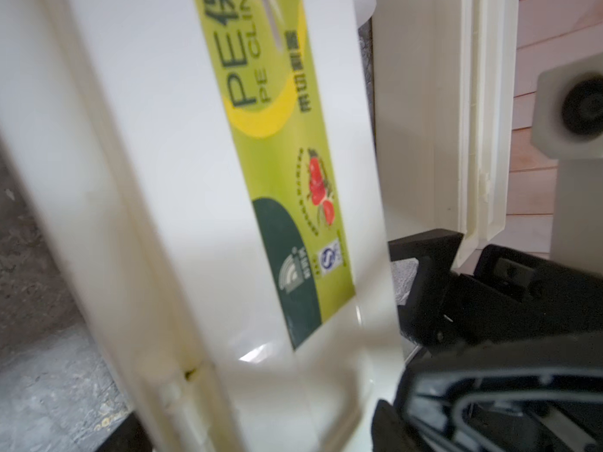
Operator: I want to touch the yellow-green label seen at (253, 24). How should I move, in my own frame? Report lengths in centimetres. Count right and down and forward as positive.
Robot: -0.2, -10.0, +1.0
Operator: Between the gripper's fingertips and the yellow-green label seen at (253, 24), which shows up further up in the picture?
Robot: the yellow-green label seen at (253, 24)
